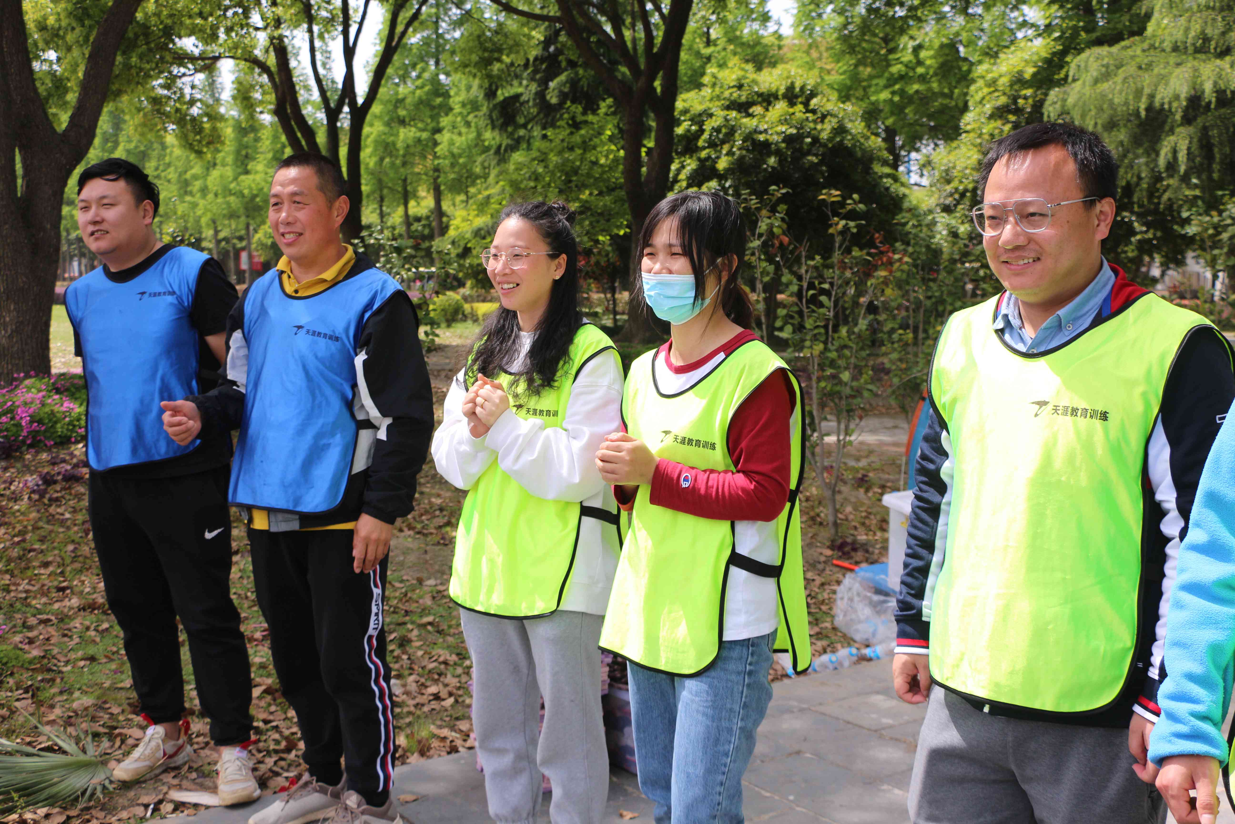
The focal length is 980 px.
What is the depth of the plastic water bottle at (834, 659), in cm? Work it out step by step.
Endpoints: (809, 668), (859, 653)
Physical size ~ 29.4 cm
Size in pixels = sqrt((859 - 809)**2 + (668 - 653)**2) = 52 px
Distance = focal length * physical size / size in pixels = 980 * 29.4 / 52 = 554.1 cm
